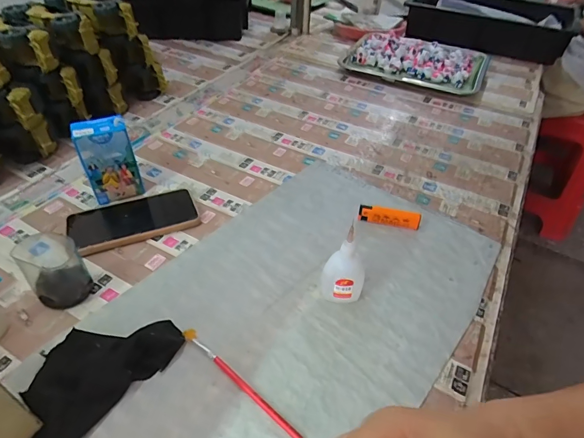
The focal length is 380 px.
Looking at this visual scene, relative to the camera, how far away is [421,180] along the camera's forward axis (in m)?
0.587

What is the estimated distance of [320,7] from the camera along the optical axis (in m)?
1.269

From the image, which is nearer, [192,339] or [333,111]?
[192,339]

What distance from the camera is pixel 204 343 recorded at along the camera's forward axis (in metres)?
0.375

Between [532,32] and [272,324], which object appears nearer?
[272,324]

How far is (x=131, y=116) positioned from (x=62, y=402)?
0.532 meters

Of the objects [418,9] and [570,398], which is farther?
[418,9]

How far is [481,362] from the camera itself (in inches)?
14.79

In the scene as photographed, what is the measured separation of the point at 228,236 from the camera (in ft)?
1.610

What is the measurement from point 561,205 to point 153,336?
5.361 ft

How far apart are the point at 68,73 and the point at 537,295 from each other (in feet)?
4.623

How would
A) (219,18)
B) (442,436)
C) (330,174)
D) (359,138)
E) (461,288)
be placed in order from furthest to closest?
(219,18)
(359,138)
(330,174)
(461,288)
(442,436)

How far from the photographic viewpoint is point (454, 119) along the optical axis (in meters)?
0.733

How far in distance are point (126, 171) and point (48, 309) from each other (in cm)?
20.1

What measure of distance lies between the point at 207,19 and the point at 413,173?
64.9 centimetres

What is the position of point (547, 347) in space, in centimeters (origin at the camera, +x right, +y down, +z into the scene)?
(79.0, 39.7, 117.4)

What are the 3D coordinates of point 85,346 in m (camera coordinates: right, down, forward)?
(-0.196, 0.121, 0.362)

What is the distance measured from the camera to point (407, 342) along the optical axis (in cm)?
38.4

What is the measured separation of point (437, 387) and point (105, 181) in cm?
46.7

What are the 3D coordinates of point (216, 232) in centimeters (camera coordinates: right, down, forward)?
(-9.8, 1.8, 49.6)

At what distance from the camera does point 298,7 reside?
3.377ft

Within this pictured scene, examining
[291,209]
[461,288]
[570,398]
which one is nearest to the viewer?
[570,398]

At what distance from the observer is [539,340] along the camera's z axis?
117.7 centimetres
